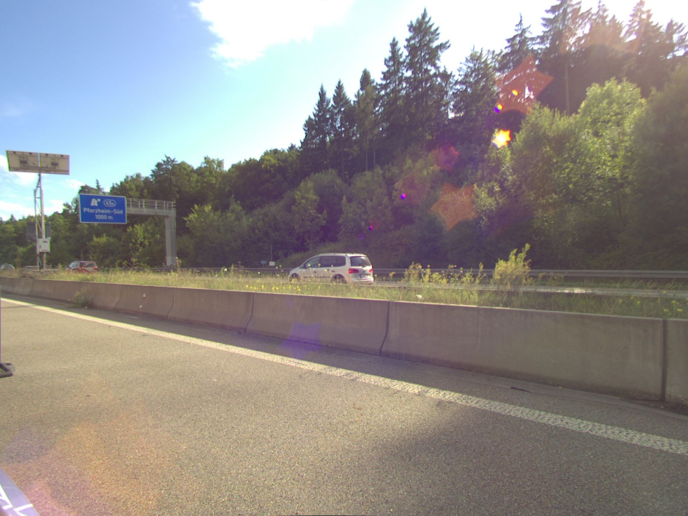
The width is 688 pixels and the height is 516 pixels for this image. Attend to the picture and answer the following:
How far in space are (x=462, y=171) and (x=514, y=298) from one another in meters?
37.1

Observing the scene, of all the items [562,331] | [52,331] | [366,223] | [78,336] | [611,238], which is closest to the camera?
[562,331]

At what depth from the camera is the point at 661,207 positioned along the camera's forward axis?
2127 cm

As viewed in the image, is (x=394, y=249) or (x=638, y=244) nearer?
(x=638, y=244)

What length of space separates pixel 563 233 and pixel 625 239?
295 centimetres

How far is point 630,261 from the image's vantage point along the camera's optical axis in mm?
23283

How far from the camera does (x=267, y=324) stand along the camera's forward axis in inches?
338

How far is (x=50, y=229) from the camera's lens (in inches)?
914

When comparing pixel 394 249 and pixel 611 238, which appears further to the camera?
pixel 394 249

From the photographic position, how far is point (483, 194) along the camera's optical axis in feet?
86.9

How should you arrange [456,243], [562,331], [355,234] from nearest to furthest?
[562,331], [456,243], [355,234]

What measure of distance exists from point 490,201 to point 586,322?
23693 millimetres

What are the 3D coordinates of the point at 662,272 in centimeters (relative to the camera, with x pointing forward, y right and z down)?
(1933, 1396, 61)

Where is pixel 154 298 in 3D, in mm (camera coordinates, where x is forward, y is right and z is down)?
(12034, -5401, 1118)

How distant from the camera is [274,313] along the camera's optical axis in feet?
28.3

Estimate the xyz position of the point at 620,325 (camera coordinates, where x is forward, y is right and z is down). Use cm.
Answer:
(487, 306, 73)

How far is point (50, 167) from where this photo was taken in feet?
74.9

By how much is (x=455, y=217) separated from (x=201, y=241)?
33.7 meters

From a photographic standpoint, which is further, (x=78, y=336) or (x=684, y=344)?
(x=78, y=336)

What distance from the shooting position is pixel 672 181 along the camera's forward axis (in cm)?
2347

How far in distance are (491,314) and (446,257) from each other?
25.6 m

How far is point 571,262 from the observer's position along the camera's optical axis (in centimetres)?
2508

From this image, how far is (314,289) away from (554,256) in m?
20.2
